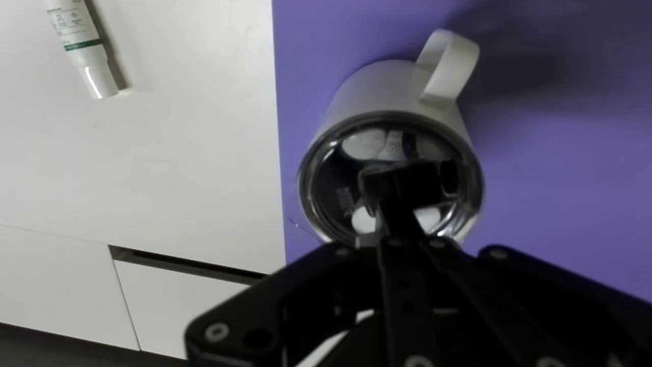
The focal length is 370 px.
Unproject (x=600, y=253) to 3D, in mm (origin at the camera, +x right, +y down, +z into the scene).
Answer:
(211, 52, 289)

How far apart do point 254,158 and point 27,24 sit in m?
0.184

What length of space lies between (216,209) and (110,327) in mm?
254

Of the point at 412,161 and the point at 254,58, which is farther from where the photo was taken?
the point at 254,58

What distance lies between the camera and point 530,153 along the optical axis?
0.256m

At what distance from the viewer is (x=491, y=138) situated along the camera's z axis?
255 mm

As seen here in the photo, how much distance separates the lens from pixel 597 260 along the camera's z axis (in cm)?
29.4

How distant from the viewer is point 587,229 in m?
0.280

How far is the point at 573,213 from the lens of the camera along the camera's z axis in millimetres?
276

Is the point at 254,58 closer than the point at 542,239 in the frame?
Yes

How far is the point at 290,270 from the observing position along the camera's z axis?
109mm

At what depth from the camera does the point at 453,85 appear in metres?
0.175

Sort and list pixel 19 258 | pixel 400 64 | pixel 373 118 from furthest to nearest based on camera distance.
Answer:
pixel 19 258 → pixel 400 64 → pixel 373 118

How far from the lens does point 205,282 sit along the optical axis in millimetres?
380

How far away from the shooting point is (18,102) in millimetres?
303

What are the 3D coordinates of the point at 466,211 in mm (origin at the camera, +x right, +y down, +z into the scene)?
(66, 12, 177)

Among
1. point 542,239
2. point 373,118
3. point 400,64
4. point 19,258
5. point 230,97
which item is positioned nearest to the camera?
point 373,118

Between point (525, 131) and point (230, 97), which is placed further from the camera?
point (230, 97)

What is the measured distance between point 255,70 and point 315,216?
4.78 inches

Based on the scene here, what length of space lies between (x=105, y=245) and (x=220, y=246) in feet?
0.413

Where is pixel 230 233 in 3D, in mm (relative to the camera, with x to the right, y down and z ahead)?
(-89, 44, 340)

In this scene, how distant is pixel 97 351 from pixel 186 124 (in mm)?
372

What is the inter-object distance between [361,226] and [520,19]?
15.0 centimetres
